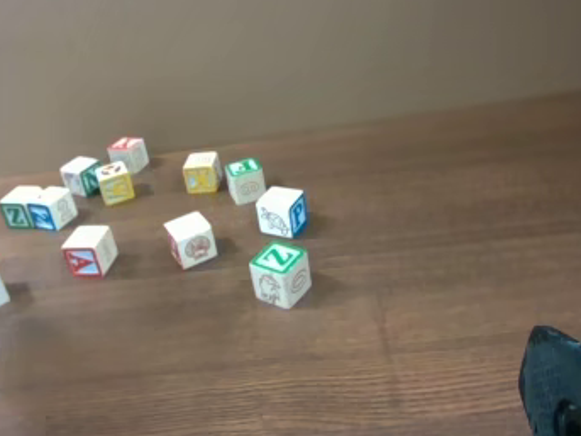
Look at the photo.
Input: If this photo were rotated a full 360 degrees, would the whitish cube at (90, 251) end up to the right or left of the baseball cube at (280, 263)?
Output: Left
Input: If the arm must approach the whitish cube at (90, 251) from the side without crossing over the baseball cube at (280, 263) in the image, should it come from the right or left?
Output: Left
